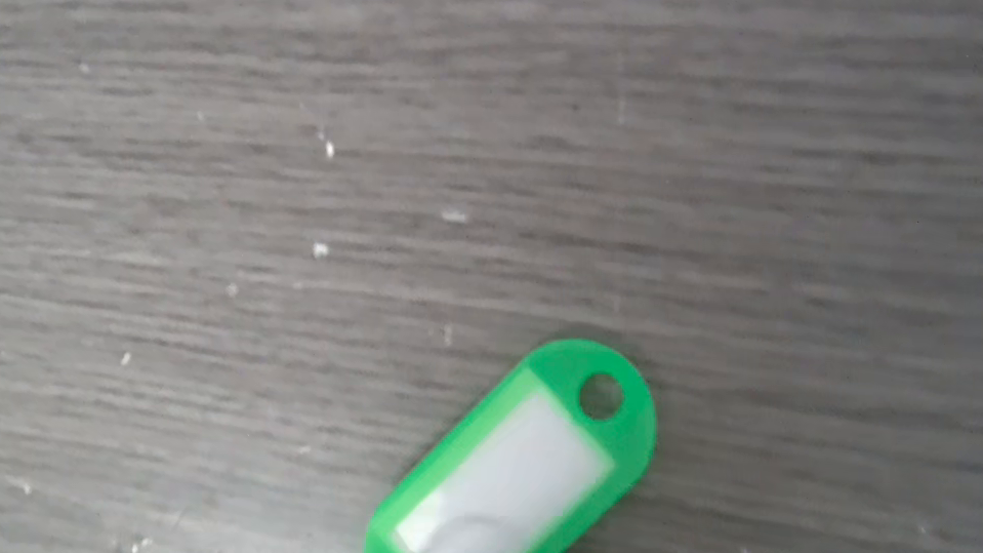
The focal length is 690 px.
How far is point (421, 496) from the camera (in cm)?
9.9
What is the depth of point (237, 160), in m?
0.109
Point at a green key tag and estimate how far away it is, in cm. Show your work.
Location: (536, 462)
Endpoints: (452, 429), (567, 548)
Apparent size = sqrt((567 - 452)^2 + (548 - 429)^2) = 165 px
Physical size: about 2.2 cm
Depth = focal length * physical size / apparent size = 690 * 2.2 / 165 = 9.2 cm
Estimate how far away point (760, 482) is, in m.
0.095
